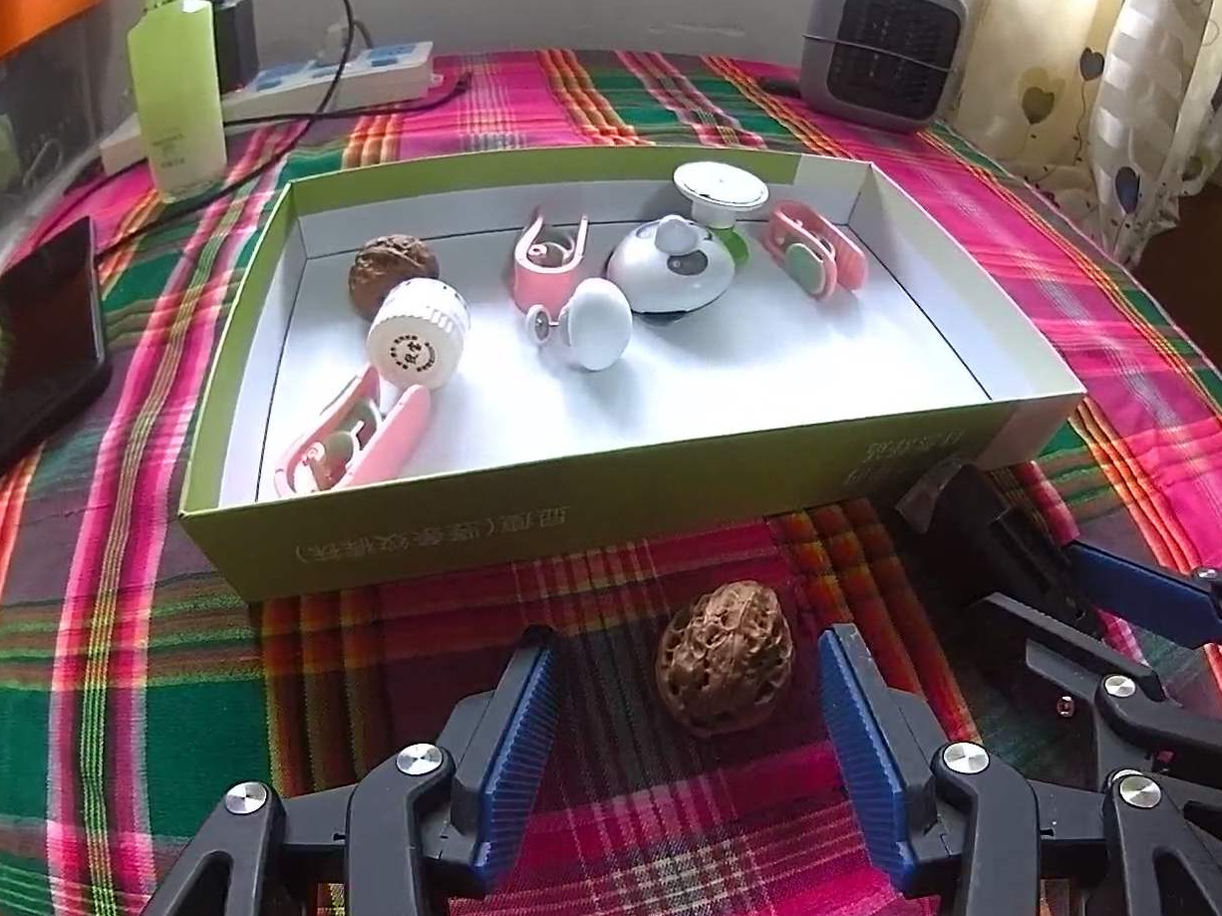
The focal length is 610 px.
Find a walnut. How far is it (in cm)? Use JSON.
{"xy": [726, 658], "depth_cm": 10.5}
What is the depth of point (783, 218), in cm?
22.0
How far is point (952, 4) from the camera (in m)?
0.313
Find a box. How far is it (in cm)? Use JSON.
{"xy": [775, 397], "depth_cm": 18.5}
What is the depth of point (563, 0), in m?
0.430
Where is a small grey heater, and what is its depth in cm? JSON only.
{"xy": [886, 28], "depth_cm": 32.9}
